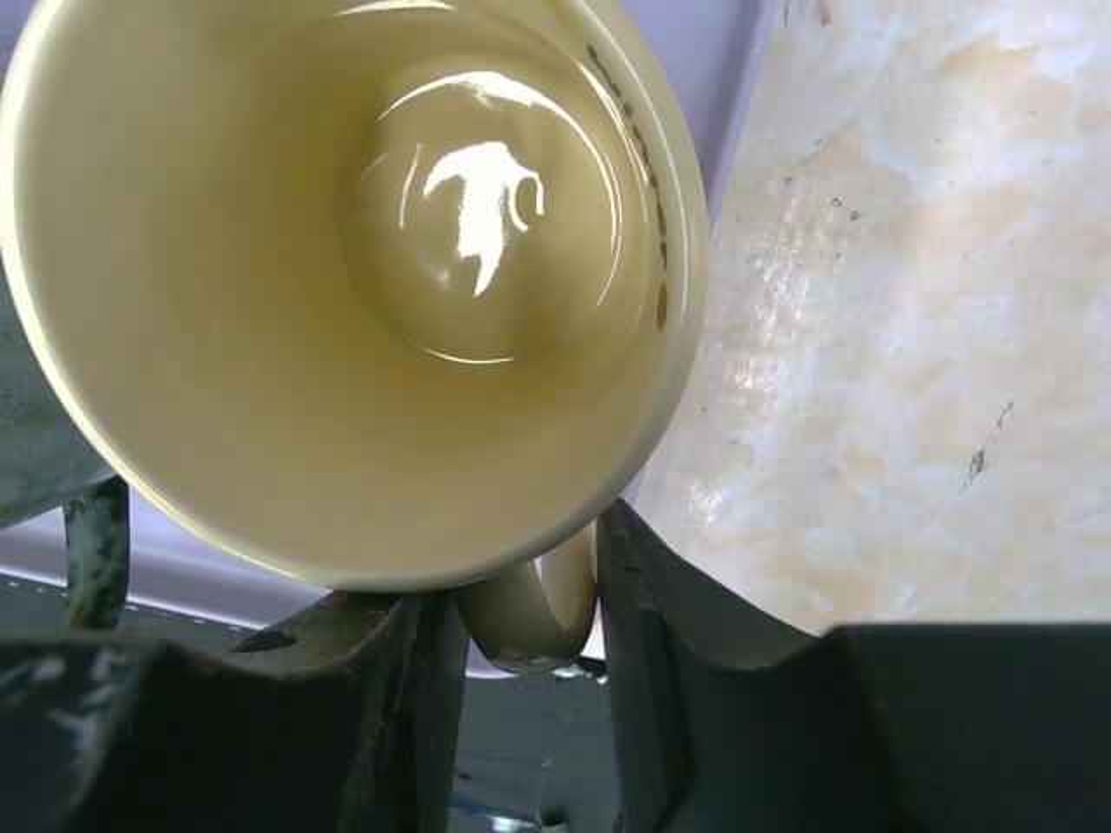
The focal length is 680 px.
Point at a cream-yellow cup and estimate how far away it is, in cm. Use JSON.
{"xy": [348, 261], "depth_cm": 13.0}
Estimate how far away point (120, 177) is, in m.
0.09
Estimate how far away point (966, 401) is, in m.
0.17
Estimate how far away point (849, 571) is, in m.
0.19
